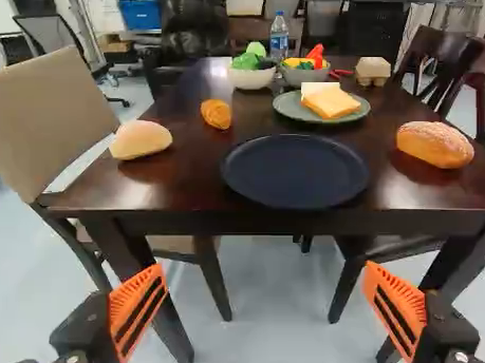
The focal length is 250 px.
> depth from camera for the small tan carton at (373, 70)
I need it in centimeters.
approx. 82.4 cm
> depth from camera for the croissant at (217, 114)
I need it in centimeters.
approx. 58.5 cm
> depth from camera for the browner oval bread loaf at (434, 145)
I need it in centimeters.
approx. 44.6 cm
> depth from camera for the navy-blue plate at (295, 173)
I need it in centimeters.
approx. 43.9 cm
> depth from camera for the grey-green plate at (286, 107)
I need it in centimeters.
approx. 68.7 cm
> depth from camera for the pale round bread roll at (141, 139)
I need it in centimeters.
approx. 46.5 cm
